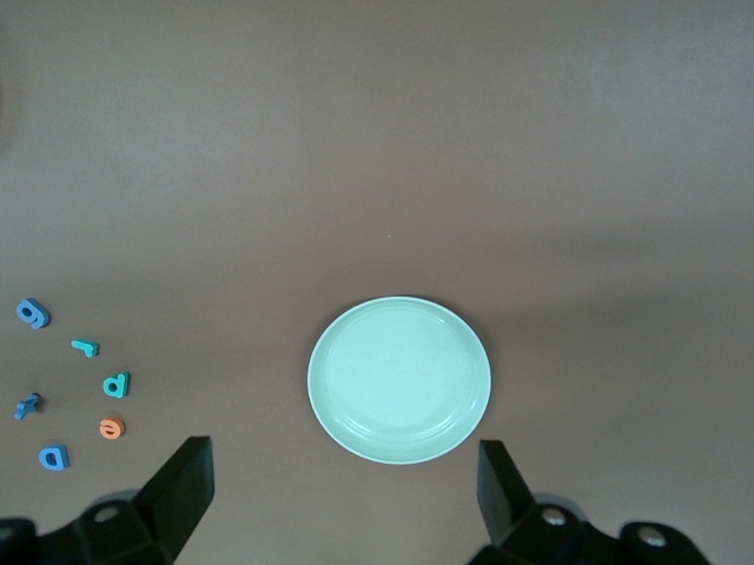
Q1. Which direction and how far sideways to align the fingertips with the green plate at [401, 380]? [millimetres]
A1. right 38

Q2. 800 mm forward along the gripper axis — would that still leave it short of the green plate at [401, 380]? Reply YES or NO.
A2. NO

